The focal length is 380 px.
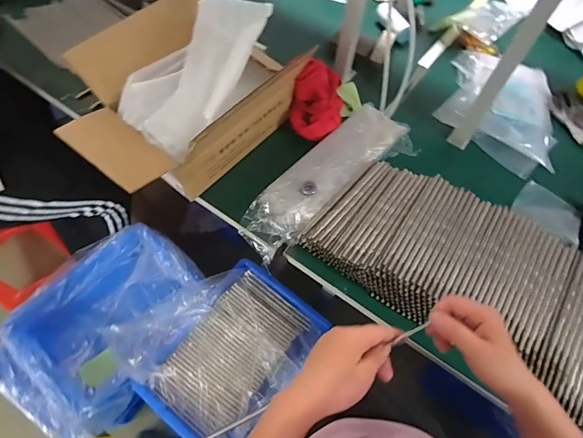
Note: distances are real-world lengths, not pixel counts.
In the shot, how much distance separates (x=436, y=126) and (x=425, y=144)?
4.4 centimetres

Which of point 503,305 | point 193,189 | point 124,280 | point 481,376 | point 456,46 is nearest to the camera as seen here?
point 481,376

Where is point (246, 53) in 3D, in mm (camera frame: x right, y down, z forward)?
(-75, -275, 643)

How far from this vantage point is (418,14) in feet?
3.206

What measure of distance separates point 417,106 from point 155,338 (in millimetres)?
800

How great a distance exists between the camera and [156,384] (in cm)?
85.2

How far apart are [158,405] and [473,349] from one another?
739 mm

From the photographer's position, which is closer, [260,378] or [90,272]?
[260,378]

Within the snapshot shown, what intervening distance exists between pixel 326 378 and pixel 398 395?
0.300 meters

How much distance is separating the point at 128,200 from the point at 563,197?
3.409 feet

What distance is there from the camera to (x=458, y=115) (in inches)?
31.67

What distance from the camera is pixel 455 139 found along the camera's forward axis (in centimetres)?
82.6

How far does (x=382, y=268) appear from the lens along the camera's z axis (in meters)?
0.603

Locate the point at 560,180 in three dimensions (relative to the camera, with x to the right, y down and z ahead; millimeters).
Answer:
(548, -78, 788)

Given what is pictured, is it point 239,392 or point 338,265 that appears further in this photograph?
point 239,392

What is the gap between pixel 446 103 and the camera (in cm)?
87.4

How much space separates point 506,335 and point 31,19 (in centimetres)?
109.4

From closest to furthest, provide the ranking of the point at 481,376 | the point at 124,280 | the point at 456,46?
the point at 481,376
the point at 456,46
the point at 124,280

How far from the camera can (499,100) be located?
0.795 m

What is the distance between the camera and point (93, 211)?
40.02 inches

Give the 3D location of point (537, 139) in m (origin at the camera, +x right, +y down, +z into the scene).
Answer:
(0.510, -0.164, 0.801)

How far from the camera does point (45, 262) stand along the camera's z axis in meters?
1.354

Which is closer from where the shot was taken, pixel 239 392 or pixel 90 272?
pixel 239 392
